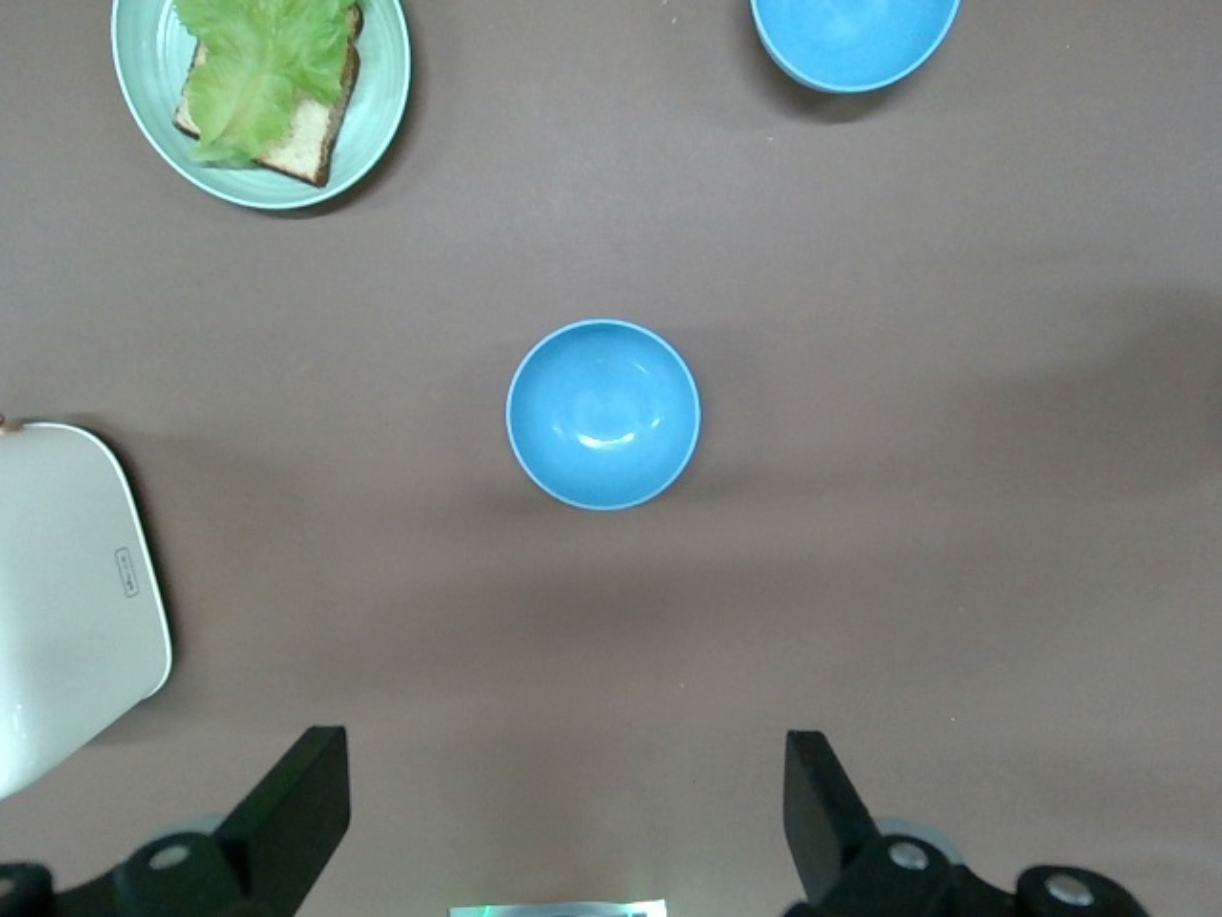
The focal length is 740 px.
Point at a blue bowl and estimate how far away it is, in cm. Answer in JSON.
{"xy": [604, 402], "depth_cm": 54.8}
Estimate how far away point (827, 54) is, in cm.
50.0
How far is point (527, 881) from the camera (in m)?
0.65
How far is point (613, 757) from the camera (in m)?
0.63
